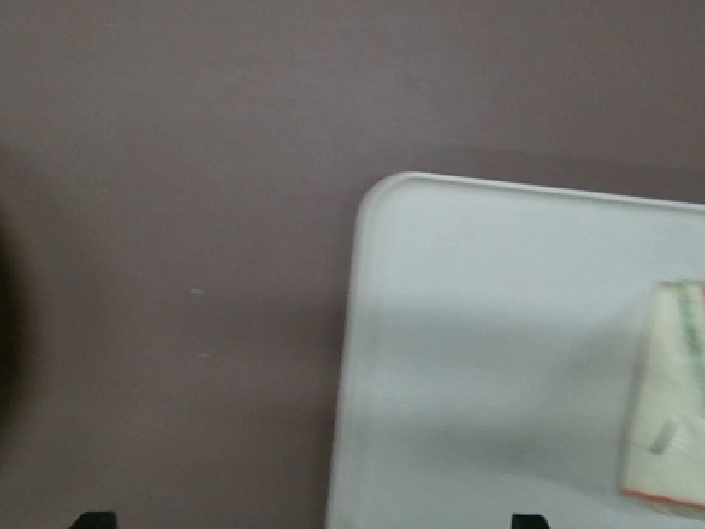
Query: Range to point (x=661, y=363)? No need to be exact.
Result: 40 centimeters
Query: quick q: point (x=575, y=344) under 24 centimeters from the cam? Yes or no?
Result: no
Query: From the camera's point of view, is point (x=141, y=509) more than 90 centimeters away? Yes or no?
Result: no
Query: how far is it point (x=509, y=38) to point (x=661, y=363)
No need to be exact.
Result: 22 centimeters
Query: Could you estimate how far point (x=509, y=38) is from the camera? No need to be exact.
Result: 40 centimeters
